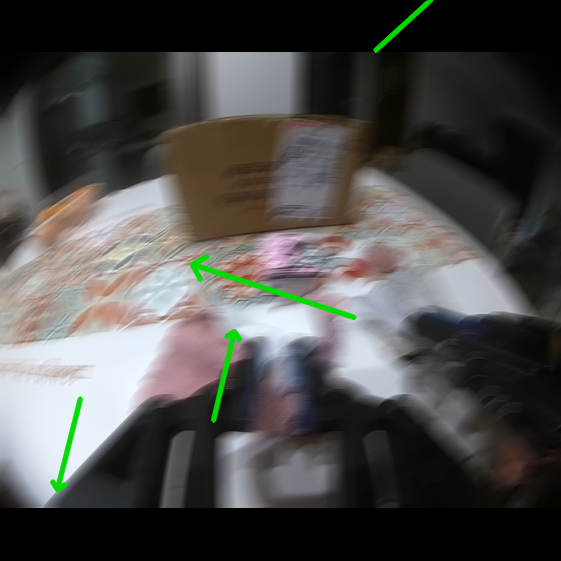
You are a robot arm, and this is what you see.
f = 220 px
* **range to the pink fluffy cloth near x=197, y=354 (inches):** 6
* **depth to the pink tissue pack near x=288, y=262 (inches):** 7
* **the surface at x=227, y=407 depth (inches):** 3
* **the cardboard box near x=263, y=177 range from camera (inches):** 8
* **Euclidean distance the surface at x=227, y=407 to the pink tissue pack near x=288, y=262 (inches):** 6
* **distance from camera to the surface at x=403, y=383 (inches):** 5
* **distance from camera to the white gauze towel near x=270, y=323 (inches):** 6
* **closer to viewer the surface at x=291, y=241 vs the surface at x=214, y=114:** surface at x=291, y=241
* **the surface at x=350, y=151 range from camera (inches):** 8
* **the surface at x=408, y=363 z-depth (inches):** 6
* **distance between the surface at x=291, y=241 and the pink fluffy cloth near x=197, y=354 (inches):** 5
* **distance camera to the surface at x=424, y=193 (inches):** 16
